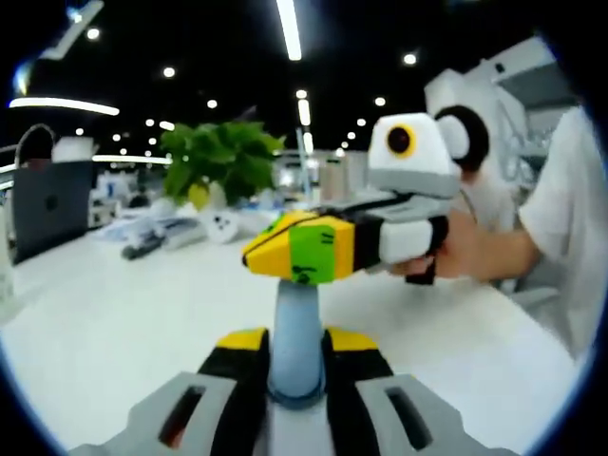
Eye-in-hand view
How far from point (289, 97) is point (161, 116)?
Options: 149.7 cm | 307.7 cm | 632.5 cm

307.7 cm

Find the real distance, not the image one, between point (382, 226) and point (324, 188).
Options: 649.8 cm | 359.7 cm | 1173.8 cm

649.8 cm

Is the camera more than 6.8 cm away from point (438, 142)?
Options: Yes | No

Yes

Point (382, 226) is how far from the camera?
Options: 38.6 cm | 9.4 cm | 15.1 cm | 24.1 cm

9.4 cm

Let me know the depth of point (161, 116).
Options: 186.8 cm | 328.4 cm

328.4 cm

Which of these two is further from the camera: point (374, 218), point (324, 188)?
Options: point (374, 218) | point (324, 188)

point (324, 188)

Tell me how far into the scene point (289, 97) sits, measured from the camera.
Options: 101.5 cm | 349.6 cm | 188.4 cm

349.6 cm

